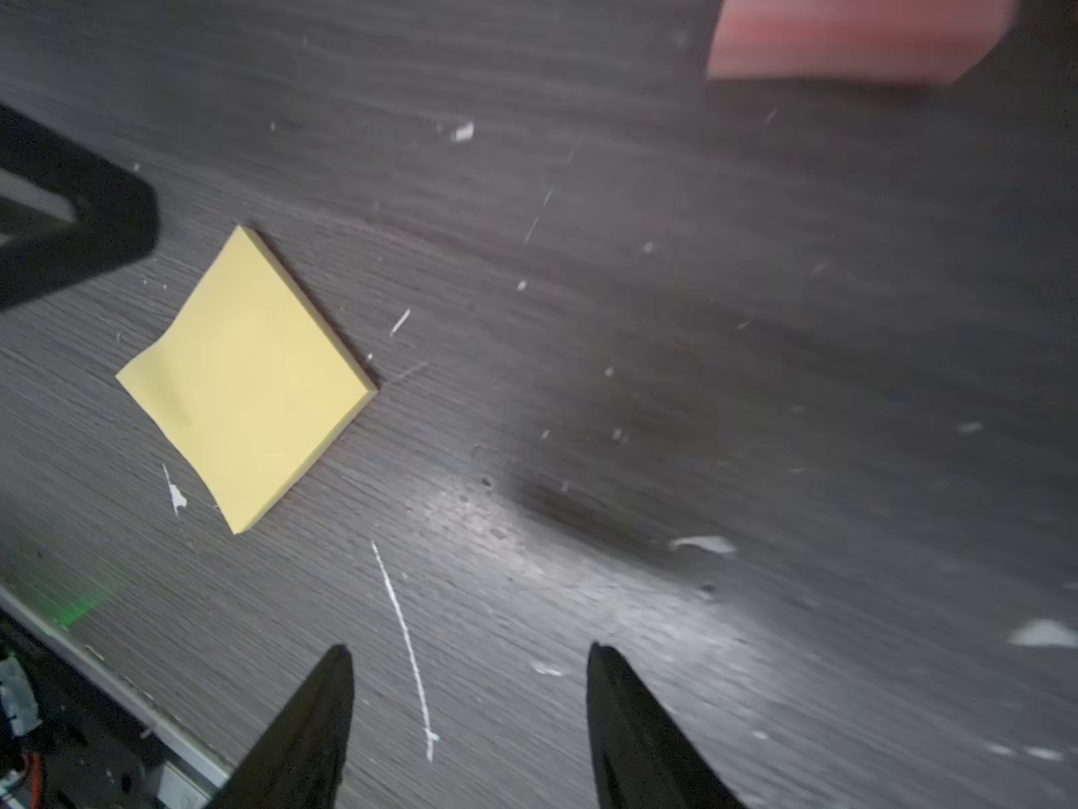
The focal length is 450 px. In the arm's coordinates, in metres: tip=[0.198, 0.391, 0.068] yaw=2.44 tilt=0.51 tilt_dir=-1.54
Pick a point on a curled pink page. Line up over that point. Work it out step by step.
Curled pink page: pixel (859, 40)
Where the gripper would land: (540, 562)
Offset right in the picture ≈ 0.070 m
Offset up in the picture ≈ 0.123 m
Picture right, in the arm's axes = (cos(yaw), sin(yaw)) = (cos(2.44), sin(2.44)) = (-0.764, 0.645)
Picture up, in the arm's axes = (-sin(yaw), cos(yaw)) = (-0.645, -0.764)
Move = offset right × picture right + offset up × picture up = 0.070 × (-0.764, 0.645) + 0.123 × (-0.645, -0.764) = (-0.133, -0.049) m
Goal = tip + move = (0.198, 0.391) + (-0.133, -0.049) = (0.065, 0.342) m
Length of the move = √((-0.133)² + (-0.049)²) = 0.142 m
Lined up already (within 0.02 m)? 0.142 ≥ 0.02, so no
